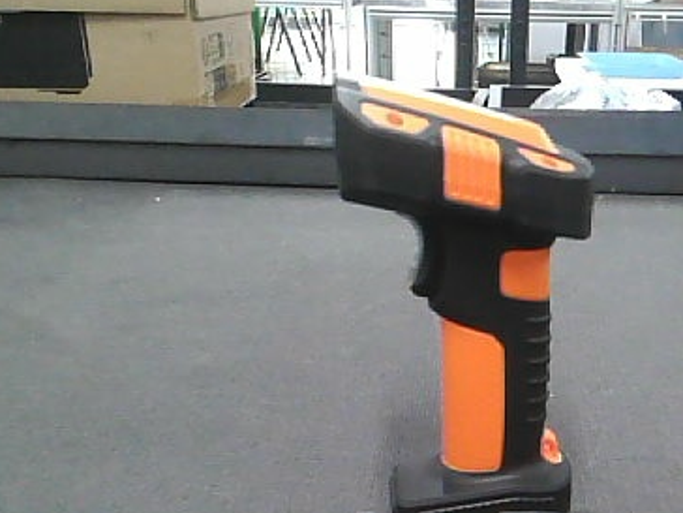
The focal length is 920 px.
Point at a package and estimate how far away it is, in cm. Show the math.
Pixel: (89, 59)
Endpoints: (64, 101), (65, 14)
Size in the image = √((65 − 64)² + (101 − 14)²) = 87 px
Real size ≈ 8.7 cm
Distance = focal length × real size ÷ size in the image = 920 × 8.7 ÷ 87 = 92.0 cm
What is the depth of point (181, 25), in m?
0.956
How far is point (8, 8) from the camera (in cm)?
94.0
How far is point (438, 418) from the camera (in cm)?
49.8
